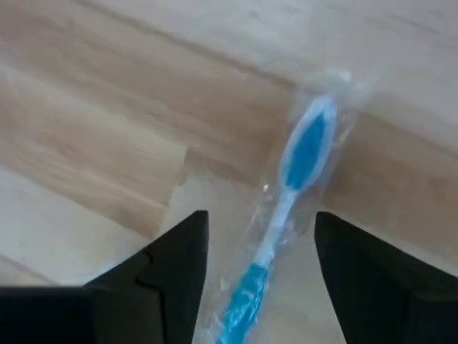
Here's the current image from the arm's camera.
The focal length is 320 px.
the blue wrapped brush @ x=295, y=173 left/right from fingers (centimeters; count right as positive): 1.0
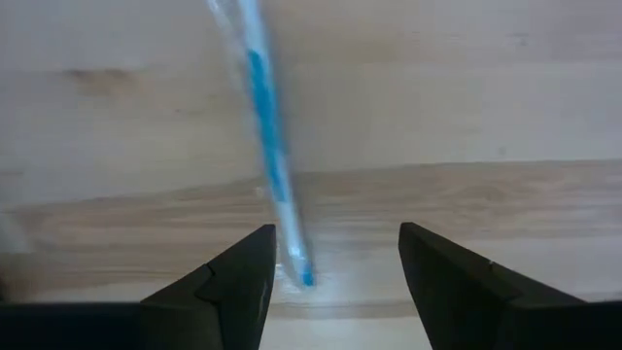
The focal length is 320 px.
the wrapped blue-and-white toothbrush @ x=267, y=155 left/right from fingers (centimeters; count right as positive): -3.0
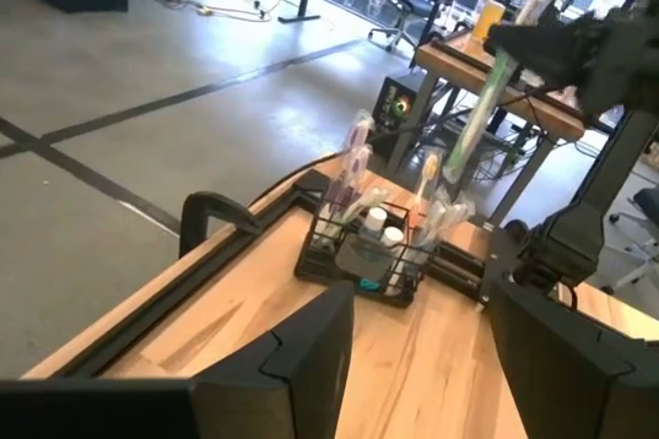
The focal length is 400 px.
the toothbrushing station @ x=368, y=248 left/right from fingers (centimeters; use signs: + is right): -3.6
